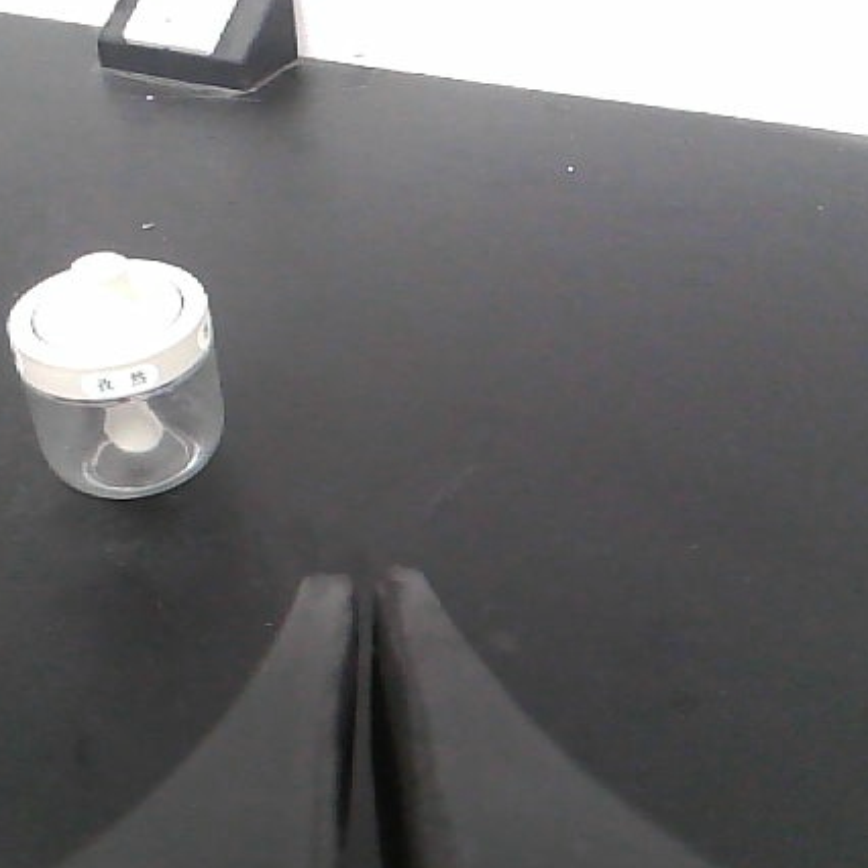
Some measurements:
Would the cream-white lid at (111, 327) make it through a 5 centimeters-wide passage?
No
What's the distance from my viewpoint to the cream-white lid at (111, 327)? Tell me briefly.
About 39.9 centimeters.
